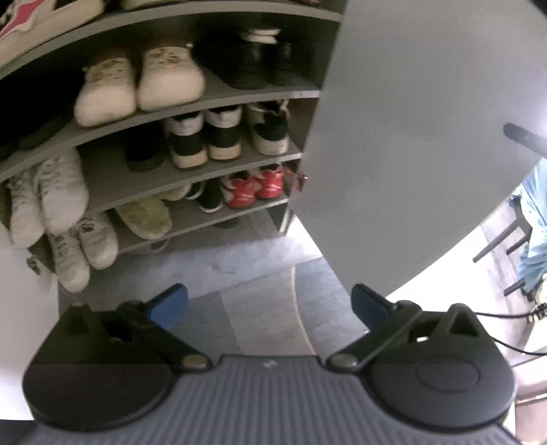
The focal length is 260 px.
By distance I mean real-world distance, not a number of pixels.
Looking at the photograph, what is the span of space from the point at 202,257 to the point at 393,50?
0.761 m

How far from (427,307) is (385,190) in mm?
680

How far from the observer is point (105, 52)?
0.308m

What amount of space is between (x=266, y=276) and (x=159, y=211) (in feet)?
1.278

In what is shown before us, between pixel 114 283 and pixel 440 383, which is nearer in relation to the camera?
pixel 440 383

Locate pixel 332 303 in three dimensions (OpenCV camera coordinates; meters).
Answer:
(0.201, 0.239, 0.774)

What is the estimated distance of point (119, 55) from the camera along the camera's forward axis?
1.033ft

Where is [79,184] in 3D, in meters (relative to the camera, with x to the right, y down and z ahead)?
(-0.392, -0.089, 0.421)

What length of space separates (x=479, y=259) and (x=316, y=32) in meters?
1.255

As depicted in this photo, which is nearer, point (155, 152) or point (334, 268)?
point (155, 152)

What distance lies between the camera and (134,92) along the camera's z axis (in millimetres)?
323

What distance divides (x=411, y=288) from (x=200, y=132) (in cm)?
90.2

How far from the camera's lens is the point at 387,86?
1.143ft

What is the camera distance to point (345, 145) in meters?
0.489

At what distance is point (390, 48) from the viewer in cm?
30.6

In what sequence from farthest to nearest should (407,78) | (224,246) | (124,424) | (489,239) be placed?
1. (489,239)
2. (224,246)
3. (407,78)
4. (124,424)

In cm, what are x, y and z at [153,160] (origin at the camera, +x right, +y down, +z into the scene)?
(-25.1, -14.6, 50.8)

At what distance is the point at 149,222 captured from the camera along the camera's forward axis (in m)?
0.580

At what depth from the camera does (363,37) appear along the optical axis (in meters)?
0.335

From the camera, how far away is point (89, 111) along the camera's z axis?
0.292 m

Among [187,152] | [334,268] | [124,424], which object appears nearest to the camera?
[124,424]

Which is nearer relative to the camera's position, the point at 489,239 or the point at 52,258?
the point at 52,258

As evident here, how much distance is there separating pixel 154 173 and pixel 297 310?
555 millimetres
